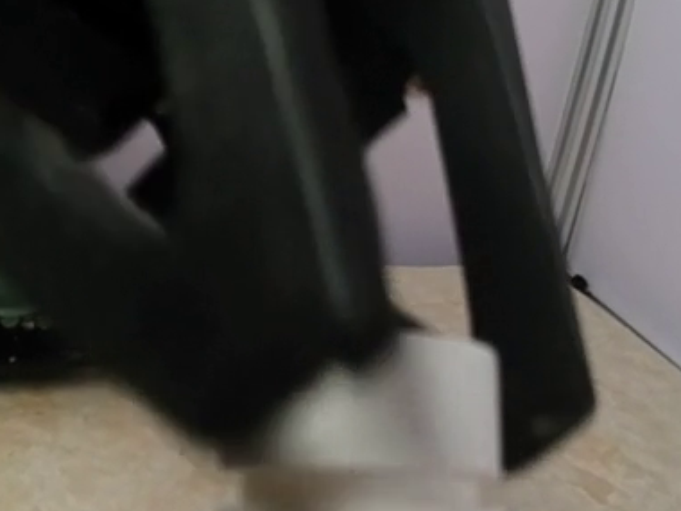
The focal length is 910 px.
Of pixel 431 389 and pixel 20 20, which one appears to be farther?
pixel 20 20

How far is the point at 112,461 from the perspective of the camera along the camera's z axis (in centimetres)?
51.4

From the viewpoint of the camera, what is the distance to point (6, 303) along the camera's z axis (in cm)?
60.2

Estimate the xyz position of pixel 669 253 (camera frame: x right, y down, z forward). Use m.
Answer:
(0.311, -0.001, 0.839)

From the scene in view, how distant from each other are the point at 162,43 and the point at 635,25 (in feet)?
2.932

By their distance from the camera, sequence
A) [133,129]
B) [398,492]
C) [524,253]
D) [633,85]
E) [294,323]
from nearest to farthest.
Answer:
[294,323] → [398,492] → [524,253] → [133,129] → [633,85]

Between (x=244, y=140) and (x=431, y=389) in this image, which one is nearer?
(x=244, y=140)

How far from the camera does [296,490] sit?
0.255 ft

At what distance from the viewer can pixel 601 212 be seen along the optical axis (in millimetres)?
930

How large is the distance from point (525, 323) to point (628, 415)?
0.614 meters

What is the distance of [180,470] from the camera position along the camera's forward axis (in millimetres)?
520

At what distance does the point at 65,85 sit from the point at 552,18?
0.824 m

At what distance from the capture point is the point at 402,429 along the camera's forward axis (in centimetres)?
8.0

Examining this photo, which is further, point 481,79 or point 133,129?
point 133,129

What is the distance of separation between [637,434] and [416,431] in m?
0.620

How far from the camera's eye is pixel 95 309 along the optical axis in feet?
0.200

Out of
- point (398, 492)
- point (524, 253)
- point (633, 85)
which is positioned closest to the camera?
point (398, 492)

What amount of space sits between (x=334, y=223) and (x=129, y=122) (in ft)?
0.286

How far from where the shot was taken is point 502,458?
10.4cm

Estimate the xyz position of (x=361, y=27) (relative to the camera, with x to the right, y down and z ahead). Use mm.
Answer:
(3, -33, 131)

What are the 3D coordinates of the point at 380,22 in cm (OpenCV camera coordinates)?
(0.6, -3.3, 12.8)

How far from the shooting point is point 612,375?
2.401ft

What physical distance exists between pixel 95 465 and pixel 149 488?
0.036 meters
